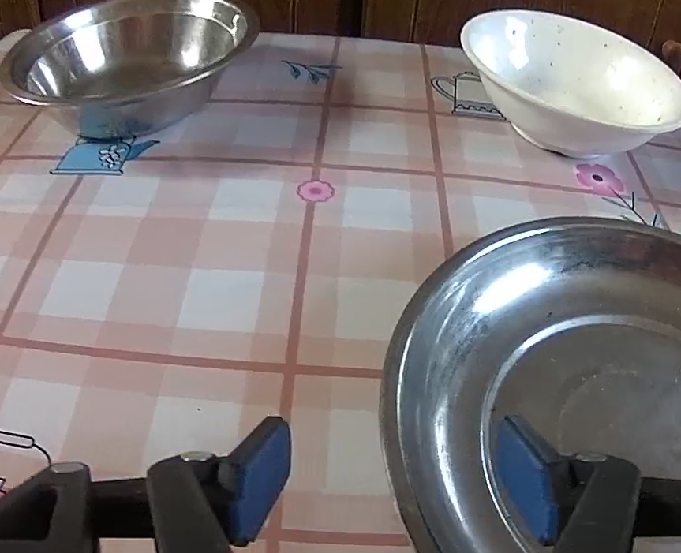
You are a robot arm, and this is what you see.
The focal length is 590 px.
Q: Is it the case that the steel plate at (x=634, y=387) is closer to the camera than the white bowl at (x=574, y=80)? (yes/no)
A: Yes.
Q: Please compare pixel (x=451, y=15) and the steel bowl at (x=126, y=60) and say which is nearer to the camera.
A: The steel bowl at (x=126, y=60).
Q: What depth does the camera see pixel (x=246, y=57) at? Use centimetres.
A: 41.1 centimetres.
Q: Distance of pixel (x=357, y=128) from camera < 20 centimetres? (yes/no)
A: No.
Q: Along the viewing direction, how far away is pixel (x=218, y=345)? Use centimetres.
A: 23.4 centimetres.
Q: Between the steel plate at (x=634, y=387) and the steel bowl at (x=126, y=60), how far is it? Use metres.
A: 0.372 metres.
